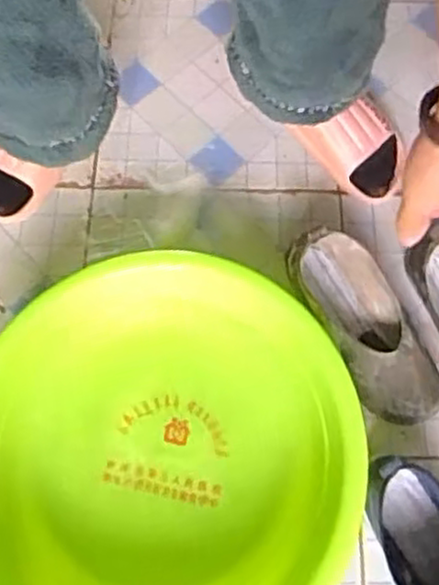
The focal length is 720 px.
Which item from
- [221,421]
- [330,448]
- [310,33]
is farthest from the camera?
[221,421]

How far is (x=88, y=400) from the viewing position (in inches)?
29.80

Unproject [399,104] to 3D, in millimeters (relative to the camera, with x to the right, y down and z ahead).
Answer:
(231, -242, 885)

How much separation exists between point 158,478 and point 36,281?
0.252 m

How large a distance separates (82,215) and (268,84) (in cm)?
28.2

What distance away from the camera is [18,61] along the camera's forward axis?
588mm

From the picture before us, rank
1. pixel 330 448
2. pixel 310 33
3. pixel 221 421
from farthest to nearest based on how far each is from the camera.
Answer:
pixel 221 421, pixel 330 448, pixel 310 33

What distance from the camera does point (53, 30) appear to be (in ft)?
1.990

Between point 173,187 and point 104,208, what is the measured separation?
0.282 feet

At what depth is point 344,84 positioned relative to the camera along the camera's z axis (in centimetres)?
70.3

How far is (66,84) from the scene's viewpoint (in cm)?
66.1

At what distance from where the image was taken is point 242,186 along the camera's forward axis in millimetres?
866

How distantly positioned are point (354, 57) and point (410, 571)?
478 mm

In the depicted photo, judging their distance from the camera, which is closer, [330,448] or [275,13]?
[275,13]

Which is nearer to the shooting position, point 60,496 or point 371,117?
point 60,496

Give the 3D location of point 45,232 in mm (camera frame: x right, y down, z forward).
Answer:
(-202, -73, 846)

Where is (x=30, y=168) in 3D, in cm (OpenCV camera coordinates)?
(-21.8, -14.6, 82.8)

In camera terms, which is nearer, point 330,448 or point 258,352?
point 330,448

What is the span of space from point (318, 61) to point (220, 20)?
35.0cm

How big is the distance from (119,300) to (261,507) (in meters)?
0.248

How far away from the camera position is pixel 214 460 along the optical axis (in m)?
0.772

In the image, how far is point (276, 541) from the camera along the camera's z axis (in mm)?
742

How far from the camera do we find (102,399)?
763 millimetres
